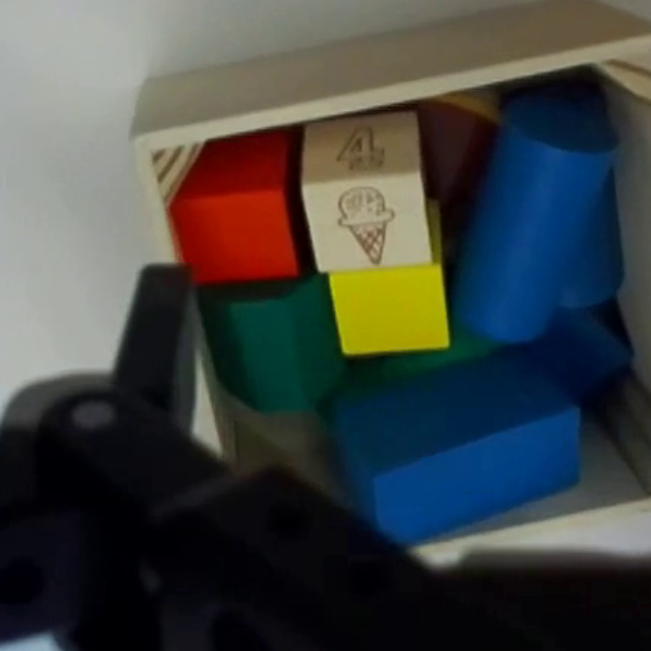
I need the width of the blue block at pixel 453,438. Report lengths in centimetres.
I'd put it at 4.1 cm.
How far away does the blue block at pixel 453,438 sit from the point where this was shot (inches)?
I'd say 11.6 in.
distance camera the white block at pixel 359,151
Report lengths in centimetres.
It's roughly 28.6 cm from the lens.
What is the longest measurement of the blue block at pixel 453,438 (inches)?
2.5 in or so.
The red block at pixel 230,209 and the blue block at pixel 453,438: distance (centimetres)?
Somewhere around 8.5 cm.
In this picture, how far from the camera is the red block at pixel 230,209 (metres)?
Looks like 0.281 m.
